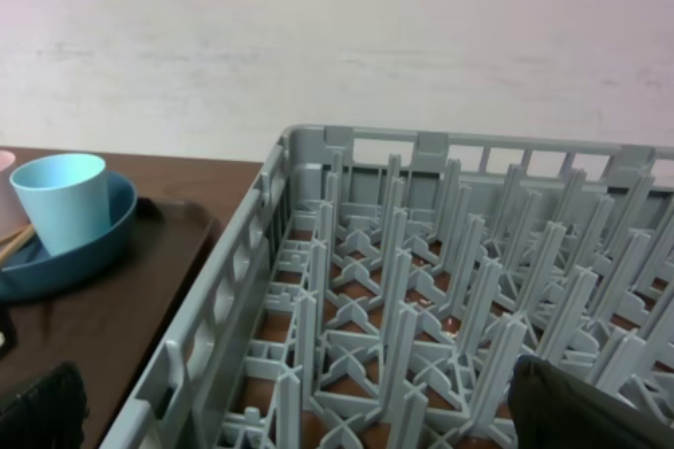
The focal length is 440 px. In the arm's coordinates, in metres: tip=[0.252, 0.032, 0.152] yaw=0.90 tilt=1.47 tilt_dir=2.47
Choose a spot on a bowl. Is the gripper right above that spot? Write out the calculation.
Bowl: at (36, 274)
Going straight down, the gripper lands: below the picture
Gap right in the picture ~ -0.198 m
Gap up in the picture ~ 0.211 m
Picture right, in the arm's axes = (cos(yaw), sin(yaw)) = (cos(0.90), sin(0.90)) = (0.622, 0.783)
Picture up, in the arm's axes = (-sin(yaw), cos(yaw)) = (-0.783, 0.622)
Move = gap right * picture right + gap up * picture up = -0.198 * (0.622, 0.783) + 0.211 * (-0.783, 0.622) = (-0.288, -0.024) m
New position = tip + move = (0.252, 0.032) + (-0.288, -0.024) = (-0.036, 0.008) m
Distance to move = sqrt((-0.288)**2 + (-0.024)**2) = 0.289 m
Lined up (within 0.02 m)? 0.289 >= 0.02, so no
